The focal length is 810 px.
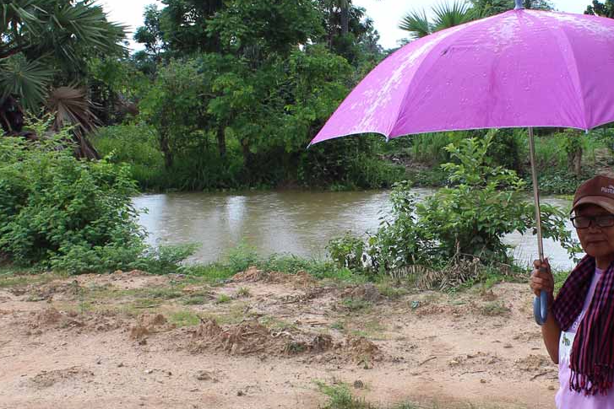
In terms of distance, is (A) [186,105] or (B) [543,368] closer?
(B) [543,368]

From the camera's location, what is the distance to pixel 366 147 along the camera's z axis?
79.5 feet

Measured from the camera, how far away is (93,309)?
296 inches

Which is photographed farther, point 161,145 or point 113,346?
point 161,145

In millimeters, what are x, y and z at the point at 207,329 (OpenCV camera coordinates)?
(-727, 939, 6263)

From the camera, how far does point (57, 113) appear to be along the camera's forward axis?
1499 cm

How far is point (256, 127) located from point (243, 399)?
17.8 m

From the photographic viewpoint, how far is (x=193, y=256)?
1239cm

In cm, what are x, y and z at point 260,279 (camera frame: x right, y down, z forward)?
(-47, 80, 883)

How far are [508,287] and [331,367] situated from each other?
2838 mm

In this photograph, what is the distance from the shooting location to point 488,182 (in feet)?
29.6

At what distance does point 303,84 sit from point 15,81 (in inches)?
370

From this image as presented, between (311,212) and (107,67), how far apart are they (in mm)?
5265

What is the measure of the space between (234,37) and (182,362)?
17.8 meters

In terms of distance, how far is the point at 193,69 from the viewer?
23.2 metres

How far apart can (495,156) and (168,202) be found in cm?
889

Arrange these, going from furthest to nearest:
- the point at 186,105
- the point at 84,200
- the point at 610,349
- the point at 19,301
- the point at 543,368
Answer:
the point at 186,105 → the point at 84,200 → the point at 19,301 → the point at 543,368 → the point at 610,349

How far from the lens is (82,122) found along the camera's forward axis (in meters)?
15.7

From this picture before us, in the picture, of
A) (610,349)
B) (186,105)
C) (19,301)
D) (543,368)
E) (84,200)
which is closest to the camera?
(610,349)

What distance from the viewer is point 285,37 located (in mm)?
23073

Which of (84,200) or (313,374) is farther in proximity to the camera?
(84,200)

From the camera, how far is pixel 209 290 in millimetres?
8287

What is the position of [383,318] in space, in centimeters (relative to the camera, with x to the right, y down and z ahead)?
(67, 99, 700)
